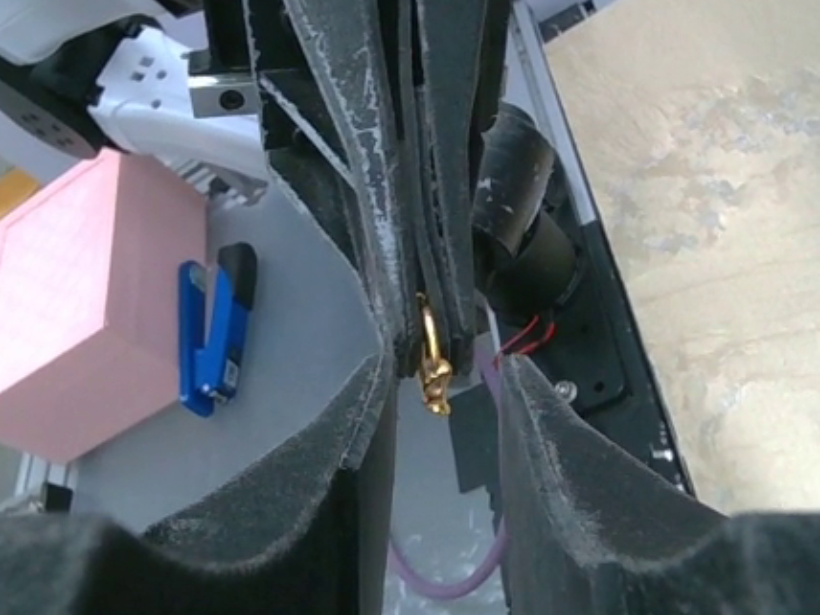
- Which vertical edge of the picture, right or left, is nearest to the blue stapler?
- left
- Suppose a camera move to centre the blue stapler is too small. Which side of centre will the blue stapler still be on, left or right?
- left
